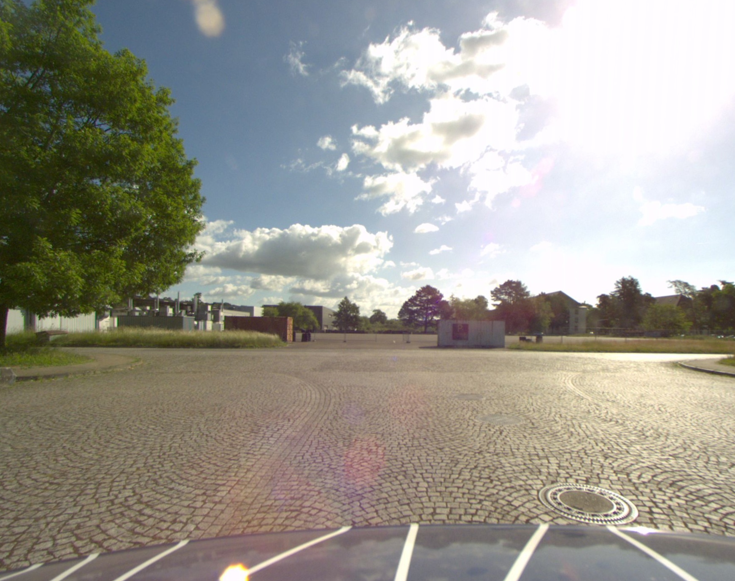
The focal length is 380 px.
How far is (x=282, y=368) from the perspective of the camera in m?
15.6

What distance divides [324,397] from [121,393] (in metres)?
4.71

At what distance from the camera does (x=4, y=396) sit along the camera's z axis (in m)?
9.01

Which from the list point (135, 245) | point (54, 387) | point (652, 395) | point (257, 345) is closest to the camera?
point (652, 395)

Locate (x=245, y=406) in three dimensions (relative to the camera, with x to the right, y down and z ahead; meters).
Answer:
(-2.42, 2.40, 8.00)

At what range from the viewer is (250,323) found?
39.2 metres

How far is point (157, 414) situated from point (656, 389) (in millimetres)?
11813

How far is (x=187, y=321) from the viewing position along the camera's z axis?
4038cm

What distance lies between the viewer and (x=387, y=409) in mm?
7662

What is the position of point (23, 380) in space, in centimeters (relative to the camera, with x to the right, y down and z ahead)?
(-883, 244, 1104)

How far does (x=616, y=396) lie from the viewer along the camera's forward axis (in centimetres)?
850

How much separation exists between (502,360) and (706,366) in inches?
350

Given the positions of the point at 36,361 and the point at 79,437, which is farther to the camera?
the point at 36,361

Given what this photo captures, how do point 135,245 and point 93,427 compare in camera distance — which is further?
point 135,245

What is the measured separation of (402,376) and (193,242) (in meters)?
12.1

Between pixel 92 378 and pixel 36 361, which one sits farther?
pixel 36 361

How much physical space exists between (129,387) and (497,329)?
98.9 feet

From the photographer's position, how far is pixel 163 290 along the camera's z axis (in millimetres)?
19419

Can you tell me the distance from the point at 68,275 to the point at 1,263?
7.22 feet

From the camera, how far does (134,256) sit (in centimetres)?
1692

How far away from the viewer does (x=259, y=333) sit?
119ft

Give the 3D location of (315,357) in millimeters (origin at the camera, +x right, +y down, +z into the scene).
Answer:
(-2707, 3728, 21177)

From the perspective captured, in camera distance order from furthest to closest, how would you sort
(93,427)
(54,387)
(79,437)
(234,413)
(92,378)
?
(92,378), (54,387), (234,413), (93,427), (79,437)
